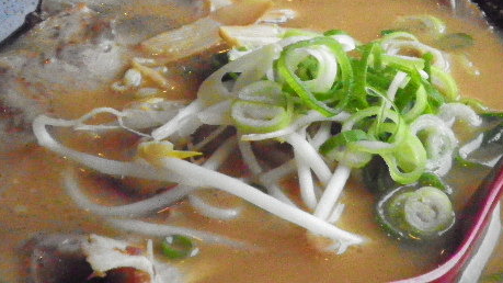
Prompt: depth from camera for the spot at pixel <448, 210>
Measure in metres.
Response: 0.290 metres

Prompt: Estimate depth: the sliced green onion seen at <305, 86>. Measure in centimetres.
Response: 29.9 centimetres

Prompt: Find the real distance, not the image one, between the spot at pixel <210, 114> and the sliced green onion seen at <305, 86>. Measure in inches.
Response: 1.1 inches

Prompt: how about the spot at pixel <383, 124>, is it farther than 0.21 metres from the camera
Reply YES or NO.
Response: YES

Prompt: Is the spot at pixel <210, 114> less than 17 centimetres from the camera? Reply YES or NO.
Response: NO

